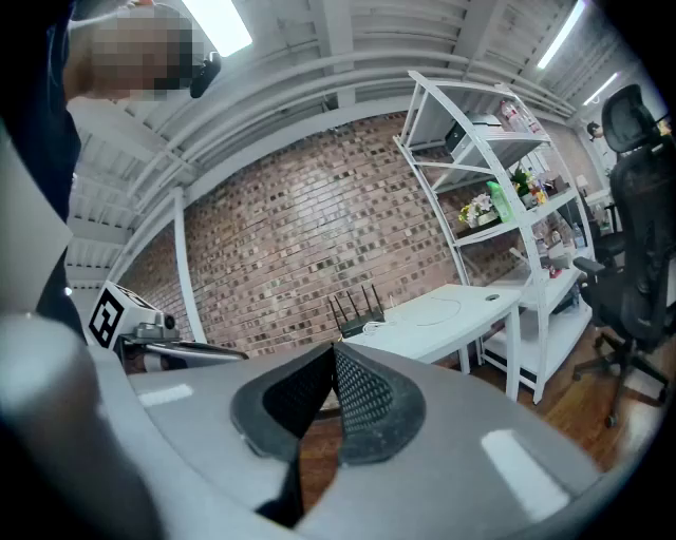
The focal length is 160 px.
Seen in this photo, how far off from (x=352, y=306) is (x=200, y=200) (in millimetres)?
1779

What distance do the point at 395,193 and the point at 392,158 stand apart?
31.6 cm

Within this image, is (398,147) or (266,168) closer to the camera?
(398,147)

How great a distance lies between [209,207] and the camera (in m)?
1.247

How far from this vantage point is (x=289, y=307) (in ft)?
3.642

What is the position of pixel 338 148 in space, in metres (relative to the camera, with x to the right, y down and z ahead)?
(0.019, -0.957, 1.132)

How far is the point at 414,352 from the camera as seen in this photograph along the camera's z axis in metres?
0.450

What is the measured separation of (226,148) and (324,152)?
943 mm

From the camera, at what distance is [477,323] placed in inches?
16.83

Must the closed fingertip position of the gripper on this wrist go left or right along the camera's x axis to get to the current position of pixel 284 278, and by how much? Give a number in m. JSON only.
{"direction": "left", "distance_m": 0.368}

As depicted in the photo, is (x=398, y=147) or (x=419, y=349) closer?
(x=419, y=349)

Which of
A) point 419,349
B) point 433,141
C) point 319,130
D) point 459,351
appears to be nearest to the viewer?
point 419,349

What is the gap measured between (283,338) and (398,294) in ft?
2.928

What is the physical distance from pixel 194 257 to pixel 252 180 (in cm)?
92.3

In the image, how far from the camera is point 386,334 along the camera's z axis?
66.6 cm

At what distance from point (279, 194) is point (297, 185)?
16.1 cm

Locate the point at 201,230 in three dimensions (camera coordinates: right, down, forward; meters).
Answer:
(-1.296, -0.333, 1.246)

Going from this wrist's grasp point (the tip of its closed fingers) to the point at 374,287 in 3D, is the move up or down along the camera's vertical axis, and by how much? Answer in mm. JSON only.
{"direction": "down", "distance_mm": 99}

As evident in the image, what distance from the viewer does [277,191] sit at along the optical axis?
1168mm

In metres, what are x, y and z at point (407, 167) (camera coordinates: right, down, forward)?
(0.551, -0.763, 1.066)

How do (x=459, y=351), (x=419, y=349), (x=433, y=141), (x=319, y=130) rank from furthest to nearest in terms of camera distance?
1. (x=319, y=130)
2. (x=433, y=141)
3. (x=459, y=351)
4. (x=419, y=349)

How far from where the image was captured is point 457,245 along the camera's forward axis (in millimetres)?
904

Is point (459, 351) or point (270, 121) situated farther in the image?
point (270, 121)

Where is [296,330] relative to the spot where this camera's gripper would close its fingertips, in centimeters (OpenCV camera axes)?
(-28.4, 42.7, 98.9)

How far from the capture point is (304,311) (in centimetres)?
109.7

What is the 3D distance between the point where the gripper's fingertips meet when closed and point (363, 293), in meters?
0.982

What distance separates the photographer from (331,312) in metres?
1.076
